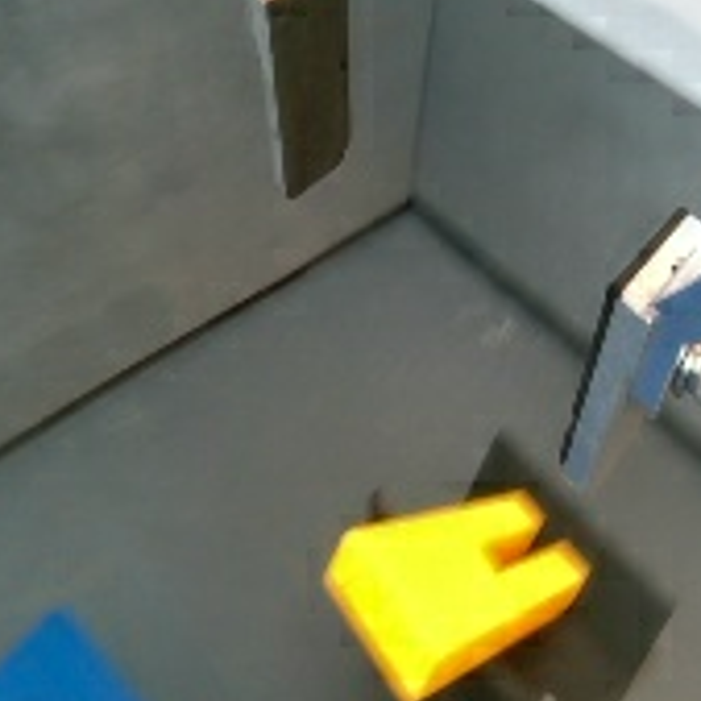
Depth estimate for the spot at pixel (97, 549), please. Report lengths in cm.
~37.8 centimeters
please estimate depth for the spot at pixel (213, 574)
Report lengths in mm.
~369 millimeters
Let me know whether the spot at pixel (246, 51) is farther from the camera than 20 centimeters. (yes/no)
Yes
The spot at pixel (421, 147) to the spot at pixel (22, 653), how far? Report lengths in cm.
~42.4 centimeters
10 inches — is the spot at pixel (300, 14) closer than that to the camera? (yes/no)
Yes
